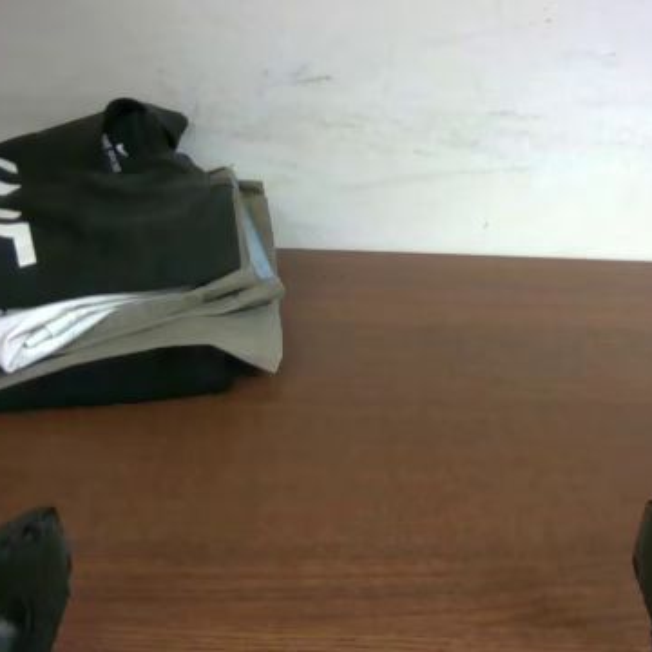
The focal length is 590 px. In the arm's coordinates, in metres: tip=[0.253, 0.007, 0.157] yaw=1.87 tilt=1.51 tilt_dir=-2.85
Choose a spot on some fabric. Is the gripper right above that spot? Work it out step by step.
Fabric: pixel (78, 214)
Where the gripper would land: below the image
Error right in the image ≈ -0.198 m
Error up in the image ≈ 0.339 m
Image right, in the arm's axes = (cos(yaw), sin(yaw)) = (cos(1.87), sin(1.87)) = (-0.295, 0.956)
Image up, in the arm's axes = (-sin(yaw), cos(yaw)) = (-0.956, -0.295)
Move = error right × image right + error up × image up = -0.198 × (-0.295, 0.956) + 0.339 × (-0.956, -0.295) = (-0.266, -0.289) m
Target = tip + move = (0.253, 0.007) + (-0.266, -0.289) = (-0.013, -0.282) m
Distance to move = √((-0.266)² + (-0.289)²) = 0.393 m
Lined up (within 0.02 m)? 0.393 ≥ 0.02, so no
